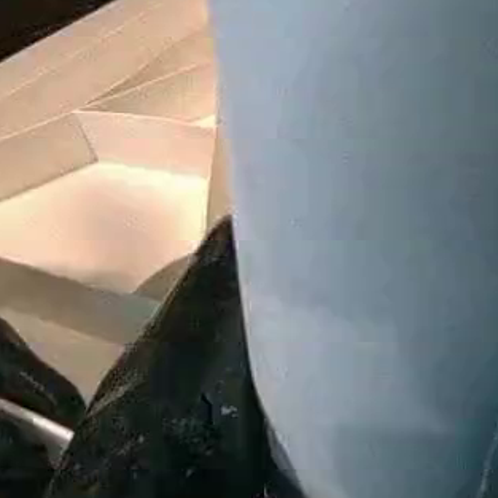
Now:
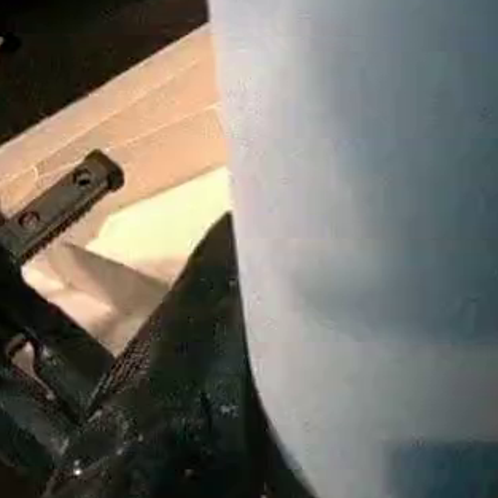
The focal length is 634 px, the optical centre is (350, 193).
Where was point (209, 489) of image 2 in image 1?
on the gripper
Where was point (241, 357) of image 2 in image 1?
on the gripper
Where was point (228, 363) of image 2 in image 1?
on the gripper
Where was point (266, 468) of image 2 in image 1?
on the gripper
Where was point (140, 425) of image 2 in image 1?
on the gripper
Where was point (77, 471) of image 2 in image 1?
on the gripper
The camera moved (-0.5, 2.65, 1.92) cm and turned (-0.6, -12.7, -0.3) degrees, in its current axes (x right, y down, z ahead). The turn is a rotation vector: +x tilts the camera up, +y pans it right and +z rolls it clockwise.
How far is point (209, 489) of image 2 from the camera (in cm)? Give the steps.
Same point in image 1: it moves with the camera, so can't triangulate
Depth ≈ 6.6 cm
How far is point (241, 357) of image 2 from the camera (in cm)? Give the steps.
Same point in image 1: it moves with the camera, so can't triangulate
Depth ≈ 7.3 cm
